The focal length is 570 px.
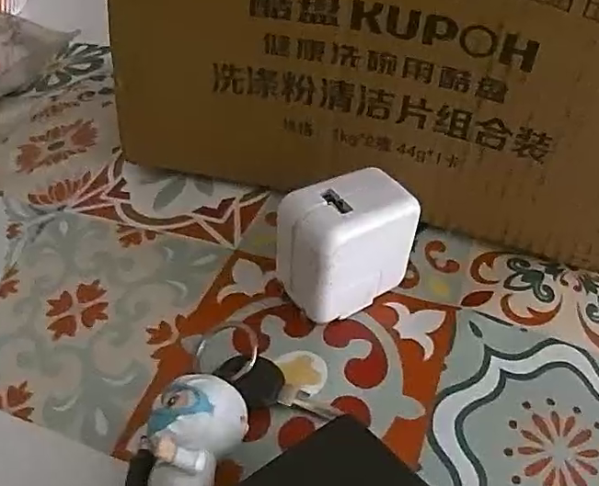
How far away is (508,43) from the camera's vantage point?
17.9cm

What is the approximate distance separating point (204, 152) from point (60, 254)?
77 millimetres

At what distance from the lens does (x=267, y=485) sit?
5.07 inches

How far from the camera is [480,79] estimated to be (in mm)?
191

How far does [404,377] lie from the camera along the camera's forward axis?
0.610ft

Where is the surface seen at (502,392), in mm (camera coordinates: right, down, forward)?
(70, 50, 182)

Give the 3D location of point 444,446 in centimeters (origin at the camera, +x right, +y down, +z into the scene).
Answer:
(4.6, 6.3, 16.6)

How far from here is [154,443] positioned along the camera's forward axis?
0.139m

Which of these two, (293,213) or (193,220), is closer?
(293,213)

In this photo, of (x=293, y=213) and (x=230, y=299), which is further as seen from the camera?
(x=230, y=299)

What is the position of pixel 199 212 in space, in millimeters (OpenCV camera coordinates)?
(-45, -15, 252)

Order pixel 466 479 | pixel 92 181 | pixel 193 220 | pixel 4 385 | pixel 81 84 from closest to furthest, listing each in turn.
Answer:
pixel 466 479
pixel 4 385
pixel 193 220
pixel 92 181
pixel 81 84

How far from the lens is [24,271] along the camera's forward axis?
0.744 feet

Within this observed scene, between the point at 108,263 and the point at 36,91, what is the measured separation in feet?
0.696

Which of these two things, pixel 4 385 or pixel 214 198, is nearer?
pixel 4 385

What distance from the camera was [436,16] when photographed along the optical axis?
18.2 cm

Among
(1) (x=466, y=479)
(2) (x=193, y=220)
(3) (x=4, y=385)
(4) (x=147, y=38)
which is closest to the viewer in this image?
(1) (x=466, y=479)

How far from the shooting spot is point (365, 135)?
8.78 inches

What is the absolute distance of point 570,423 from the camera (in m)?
0.172

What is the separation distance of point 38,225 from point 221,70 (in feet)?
0.360
